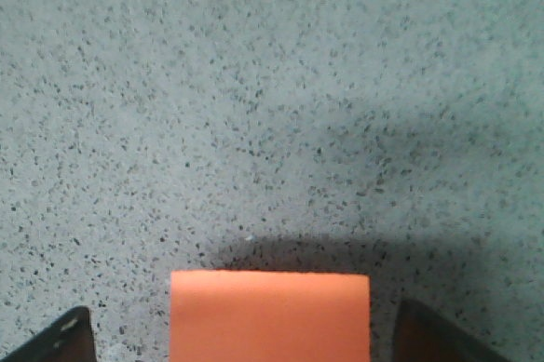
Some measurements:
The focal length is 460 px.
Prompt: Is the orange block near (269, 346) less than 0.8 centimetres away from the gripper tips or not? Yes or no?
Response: no

